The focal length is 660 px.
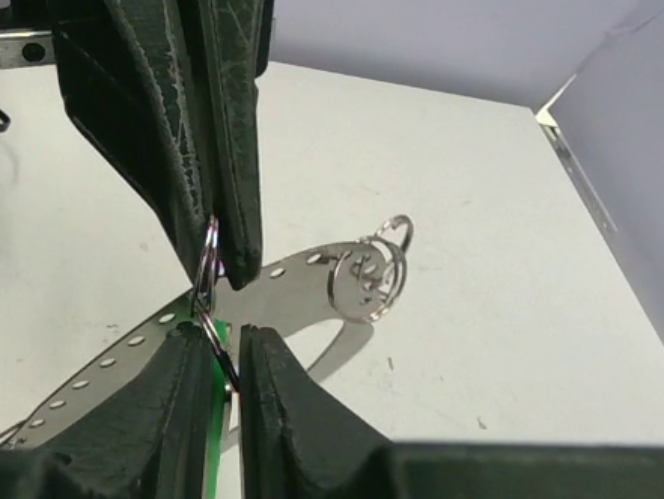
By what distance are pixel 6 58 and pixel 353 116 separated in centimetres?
62.4

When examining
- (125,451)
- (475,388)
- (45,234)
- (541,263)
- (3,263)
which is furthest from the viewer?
(541,263)

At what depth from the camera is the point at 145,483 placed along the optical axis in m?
0.060

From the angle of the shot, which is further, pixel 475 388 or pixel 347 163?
pixel 347 163

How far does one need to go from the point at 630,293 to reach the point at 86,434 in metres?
0.808

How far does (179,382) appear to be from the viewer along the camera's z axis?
0.103 m

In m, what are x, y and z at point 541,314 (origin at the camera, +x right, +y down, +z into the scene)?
(0.211, 0.067, 0.707)

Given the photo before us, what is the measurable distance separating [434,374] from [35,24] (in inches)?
19.15

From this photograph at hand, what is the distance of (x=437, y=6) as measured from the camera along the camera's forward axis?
2.621 feet

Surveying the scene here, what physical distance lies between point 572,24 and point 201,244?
862 millimetres

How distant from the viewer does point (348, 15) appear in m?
0.777

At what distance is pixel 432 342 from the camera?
614 millimetres

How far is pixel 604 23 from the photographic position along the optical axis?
2.910ft

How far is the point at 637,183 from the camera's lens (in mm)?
862

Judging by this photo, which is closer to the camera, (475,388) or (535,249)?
(475,388)

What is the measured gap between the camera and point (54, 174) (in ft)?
1.765

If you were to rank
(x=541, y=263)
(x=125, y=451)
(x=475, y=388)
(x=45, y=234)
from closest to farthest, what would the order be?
(x=125, y=451) → (x=45, y=234) → (x=475, y=388) → (x=541, y=263)

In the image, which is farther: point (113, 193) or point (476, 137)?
point (476, 137)

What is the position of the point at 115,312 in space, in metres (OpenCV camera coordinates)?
(-0.167, 0.049, 0.484)

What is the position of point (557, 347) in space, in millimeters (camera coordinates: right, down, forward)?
(221, 98, 687)

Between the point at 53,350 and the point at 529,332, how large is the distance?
1.499ft

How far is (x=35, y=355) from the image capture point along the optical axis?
436 mm

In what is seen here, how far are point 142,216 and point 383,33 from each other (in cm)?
41.5
